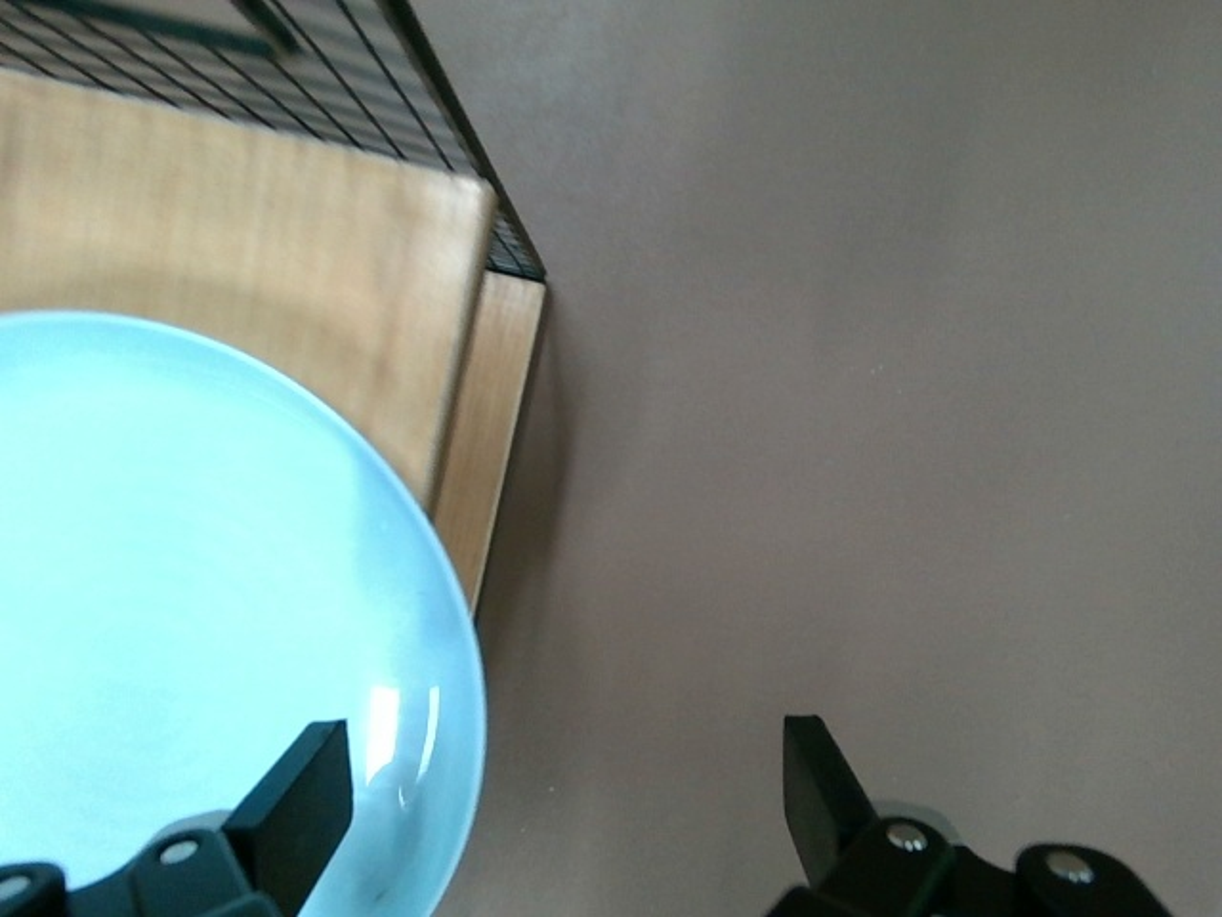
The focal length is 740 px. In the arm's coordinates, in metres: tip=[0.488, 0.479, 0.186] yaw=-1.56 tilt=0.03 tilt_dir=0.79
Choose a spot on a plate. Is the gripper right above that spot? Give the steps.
Plate: pixel (226, 577)
Spot straight below the gripper: (598, 551)
Error right in the picture ≈ -0.085 m
Error up in the picture ≈ 0.031 m, ignoring height (the point only appears below the landing spot because of the viewpoint)
Picture right, in the arm's axes = (cos(yaw), sin(yaw)) = (cos(-1.56), sin(-1.56)) = (0.011, -1.000)
Picture up, in the arm's axes = (-sin(yaw), cos(yaw)) = (1.000, 0.011)
Move = error right × picture right + error up × picture up = -0.085 × (0.011, -1.000) + 0.031 × (1.000, 0.011) = (0.030, 0.085) m
New position = tip + move = (0.488, 0.479) + (0.030, 0.085) = (0.518, 0.564) m
Distance to move = √(0.030² + 0.085²) = 0.090 m
Lined up (within 0.02 m)? 0.090 ≥ 0.02, so no
